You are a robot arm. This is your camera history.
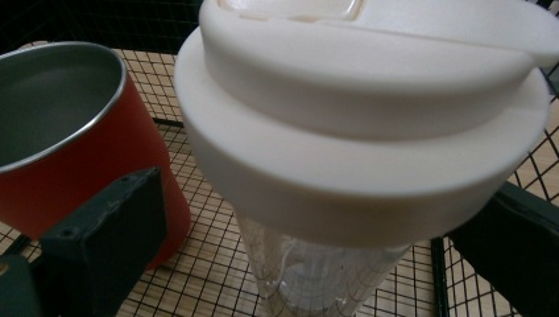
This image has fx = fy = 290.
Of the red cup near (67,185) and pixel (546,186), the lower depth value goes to the red cup near (67,185).
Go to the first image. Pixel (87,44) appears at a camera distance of 14.3cm.
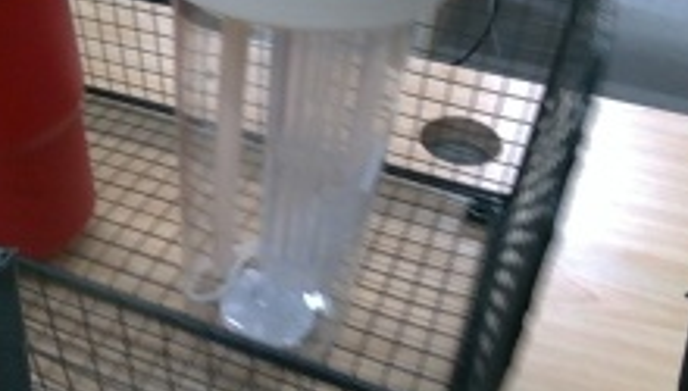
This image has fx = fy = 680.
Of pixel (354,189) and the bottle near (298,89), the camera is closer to the bottle near (298,89).
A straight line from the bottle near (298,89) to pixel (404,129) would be 23.7cm long.
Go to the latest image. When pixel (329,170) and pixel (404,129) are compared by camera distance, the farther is pixel (404,129).
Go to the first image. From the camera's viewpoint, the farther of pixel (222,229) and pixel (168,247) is pixel (222,229).
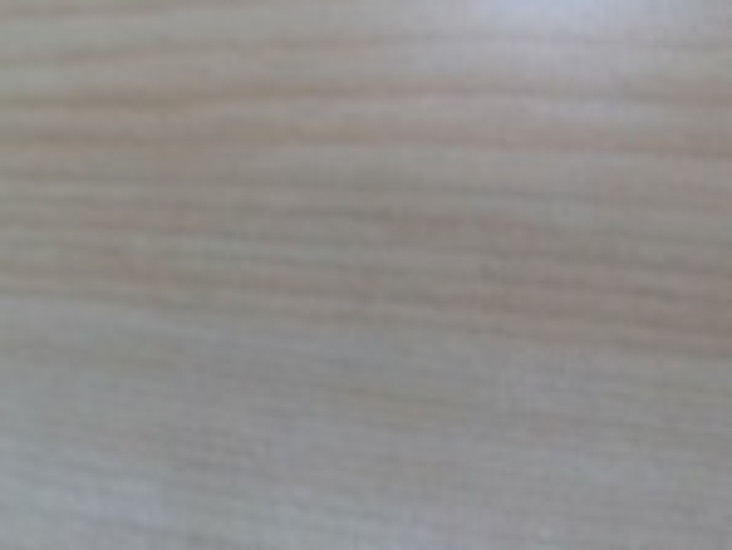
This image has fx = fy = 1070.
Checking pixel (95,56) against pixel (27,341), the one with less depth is pixel (27,341).
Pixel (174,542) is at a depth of 11.7cm.
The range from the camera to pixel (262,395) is 12.7cm.
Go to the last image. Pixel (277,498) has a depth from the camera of 11.9cm.
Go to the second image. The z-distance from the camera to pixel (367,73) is 18.9cm.
